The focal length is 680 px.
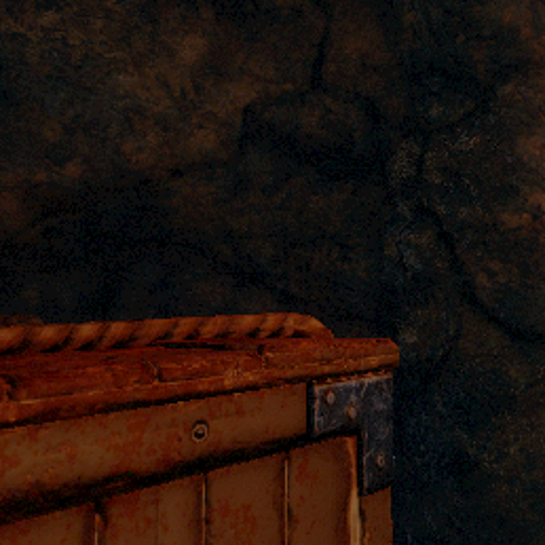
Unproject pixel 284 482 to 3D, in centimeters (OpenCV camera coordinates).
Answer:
(3, 33, 115)

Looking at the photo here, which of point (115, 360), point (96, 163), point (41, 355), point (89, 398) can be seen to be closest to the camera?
point (89, 398)

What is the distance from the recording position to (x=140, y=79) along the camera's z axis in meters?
4.61

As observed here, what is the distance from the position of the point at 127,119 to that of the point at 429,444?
10.3 feet

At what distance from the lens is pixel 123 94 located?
4.56 metres

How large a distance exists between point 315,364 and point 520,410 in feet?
12.3

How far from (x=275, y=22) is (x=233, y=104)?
0.67m

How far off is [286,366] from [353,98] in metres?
4.36

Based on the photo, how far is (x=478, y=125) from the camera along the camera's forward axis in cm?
475

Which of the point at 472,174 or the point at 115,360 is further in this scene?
the point at 472,174

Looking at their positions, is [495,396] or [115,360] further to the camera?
[495,396]

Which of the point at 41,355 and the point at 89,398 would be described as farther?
the point at 41,355

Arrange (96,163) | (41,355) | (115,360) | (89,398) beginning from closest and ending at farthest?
(89,398) → (115,360) → (41,355) → (96,163)

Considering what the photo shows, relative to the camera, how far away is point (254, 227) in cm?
529

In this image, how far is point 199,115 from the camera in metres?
4.82

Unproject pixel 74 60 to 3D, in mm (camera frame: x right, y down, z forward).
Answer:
(-1249, -1409, 4544)

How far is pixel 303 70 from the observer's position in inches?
201

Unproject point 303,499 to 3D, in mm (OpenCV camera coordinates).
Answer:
(62, 368, 1180)

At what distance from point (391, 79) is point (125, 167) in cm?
214

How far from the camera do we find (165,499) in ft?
3.27

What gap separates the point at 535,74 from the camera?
4525 millimetres

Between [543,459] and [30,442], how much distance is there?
419cm

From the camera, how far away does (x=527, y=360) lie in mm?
4476
